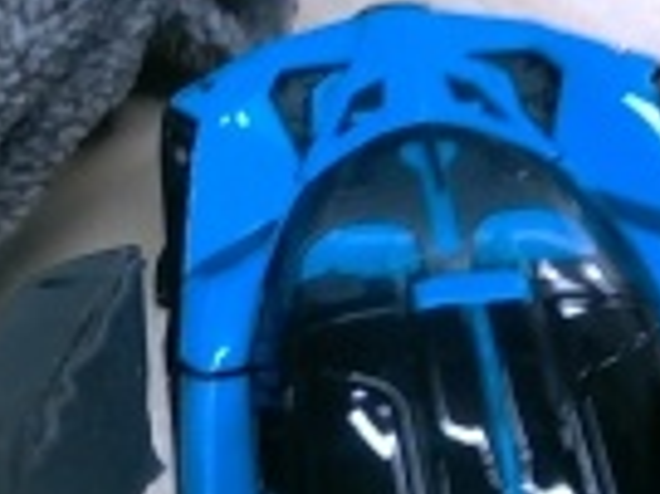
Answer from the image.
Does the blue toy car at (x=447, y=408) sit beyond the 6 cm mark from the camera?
yep
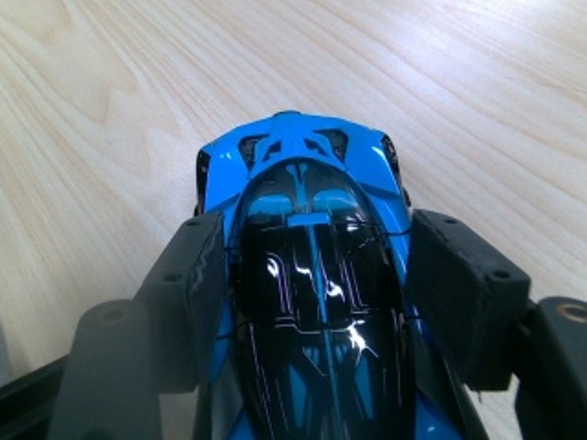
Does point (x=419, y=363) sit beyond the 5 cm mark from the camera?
yep
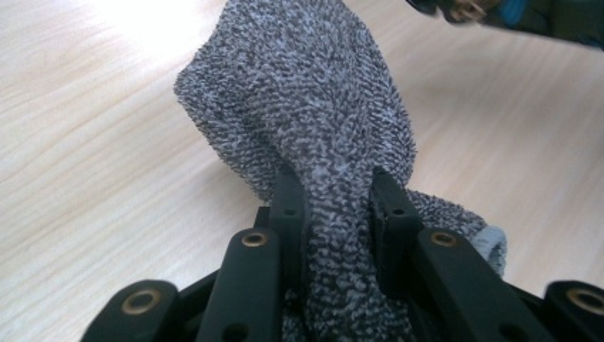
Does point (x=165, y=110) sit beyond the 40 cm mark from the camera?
nope
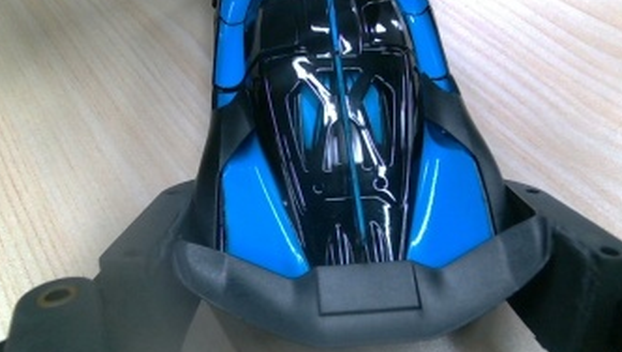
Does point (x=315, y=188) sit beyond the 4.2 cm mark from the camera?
yep
